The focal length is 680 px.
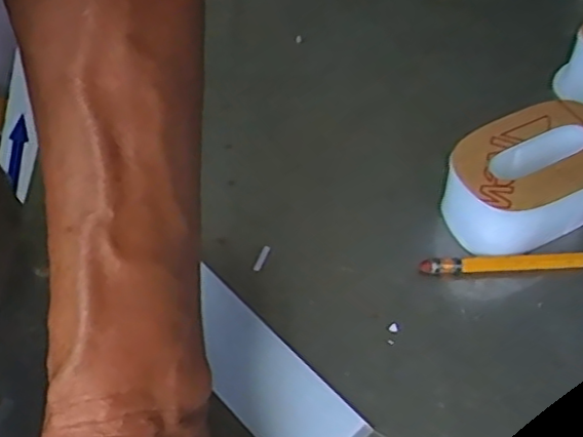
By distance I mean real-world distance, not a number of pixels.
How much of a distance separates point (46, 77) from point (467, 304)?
21.8 centimetres

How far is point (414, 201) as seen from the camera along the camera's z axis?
371 mm

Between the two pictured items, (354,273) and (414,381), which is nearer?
(414,381)

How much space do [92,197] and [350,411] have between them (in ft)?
0.489

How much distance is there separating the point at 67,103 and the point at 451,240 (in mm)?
211

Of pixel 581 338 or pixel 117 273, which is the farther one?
pixel 581 338

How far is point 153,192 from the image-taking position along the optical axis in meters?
0.231

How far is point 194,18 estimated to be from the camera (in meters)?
0.241

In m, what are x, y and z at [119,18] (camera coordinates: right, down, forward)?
(-0.056, -0.065, 0.220)

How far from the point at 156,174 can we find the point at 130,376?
2.69 inches

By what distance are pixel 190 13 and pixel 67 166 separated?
68 mm

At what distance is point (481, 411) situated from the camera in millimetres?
299

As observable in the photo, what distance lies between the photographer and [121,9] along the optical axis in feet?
0.721

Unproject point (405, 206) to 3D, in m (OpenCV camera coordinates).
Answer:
(0.062, -0.006, 0.370)

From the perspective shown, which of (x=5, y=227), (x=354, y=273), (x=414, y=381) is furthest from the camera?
(x=5, y=227)

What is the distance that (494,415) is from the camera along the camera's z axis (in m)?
0.298

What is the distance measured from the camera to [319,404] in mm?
300

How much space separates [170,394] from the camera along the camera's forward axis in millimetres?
234

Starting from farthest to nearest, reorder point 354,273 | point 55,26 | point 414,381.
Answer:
1. point 354,273
2. point 414,381
3. point 55,26

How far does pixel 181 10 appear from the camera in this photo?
0.233 meters

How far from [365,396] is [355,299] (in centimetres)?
5.0

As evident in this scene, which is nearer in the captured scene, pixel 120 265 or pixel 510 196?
pixel 120 265

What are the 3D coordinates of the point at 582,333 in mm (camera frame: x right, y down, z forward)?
(134, 53, 317)
